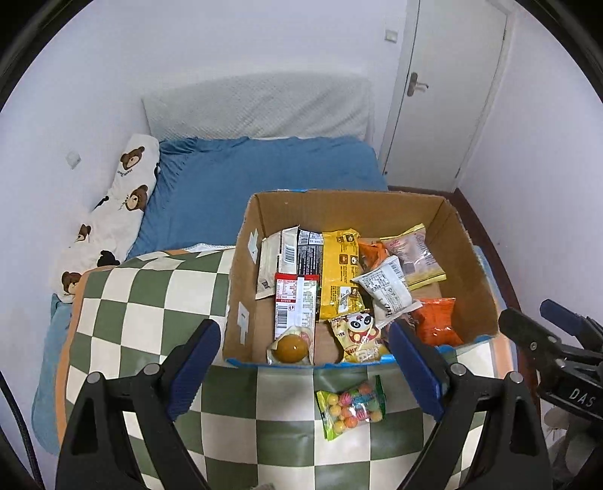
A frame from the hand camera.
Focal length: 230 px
* **camera range to pixel (270, 424):** 25.0 centimetres
* **farthest of pixel (342, 152) and pixel (470, 262):** pixel (342, 152)
* **pixel (239, 103) depth:** 119.7 centimetres
* **pixel (485, 172) z-depth:** 144.2 centimetres
* **pixel (342, 152)–pixel (270, 424) distance:** 133.8 centimetres
* **pixel (384, 199) distance from pixel (239, 103):** 133.5 centimetres
* **distance camera to pixel (210, 160):** 118.9 centimetres
* **range to pixel (384, 199):** 35.2 centimetres
